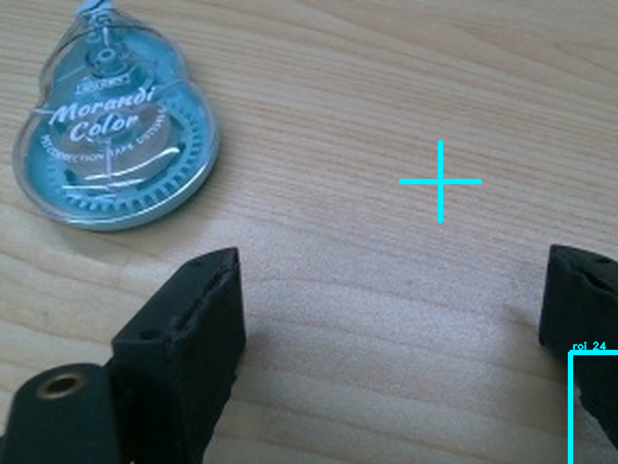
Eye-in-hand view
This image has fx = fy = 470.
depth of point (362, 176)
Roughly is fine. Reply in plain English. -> Somewhere near 13 cm.
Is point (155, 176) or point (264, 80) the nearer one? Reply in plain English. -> The closer one is point (155, 176).
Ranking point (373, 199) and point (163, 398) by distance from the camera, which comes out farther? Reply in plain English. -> Point (373, 199) is the more distant one.
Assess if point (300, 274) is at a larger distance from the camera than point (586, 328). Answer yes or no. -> yes
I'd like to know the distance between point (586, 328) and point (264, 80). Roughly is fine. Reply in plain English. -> roughly 12 cm
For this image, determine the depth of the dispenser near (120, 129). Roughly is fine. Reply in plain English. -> It's roughly 12 cm from the lens.
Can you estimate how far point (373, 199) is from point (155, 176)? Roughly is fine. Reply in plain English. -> roughly 6 cm
